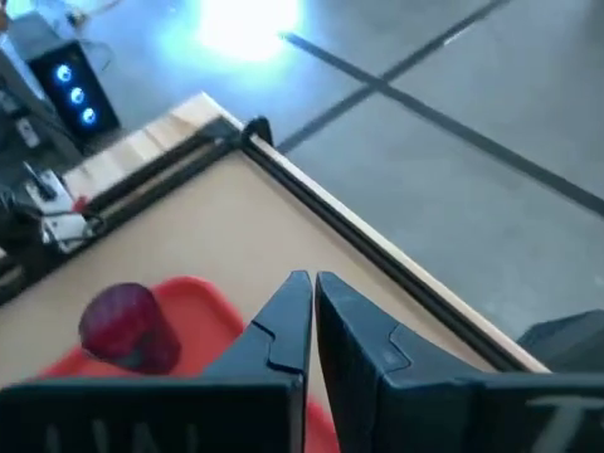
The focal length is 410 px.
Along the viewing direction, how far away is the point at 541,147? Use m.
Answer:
1.85 m
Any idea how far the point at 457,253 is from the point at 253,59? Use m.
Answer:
1.58 m
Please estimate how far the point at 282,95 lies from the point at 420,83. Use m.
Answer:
0.71 m
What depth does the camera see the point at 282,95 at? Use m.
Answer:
2.16 m
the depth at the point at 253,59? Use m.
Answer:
2.36 m
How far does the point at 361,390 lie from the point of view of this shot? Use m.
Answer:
0.07 m
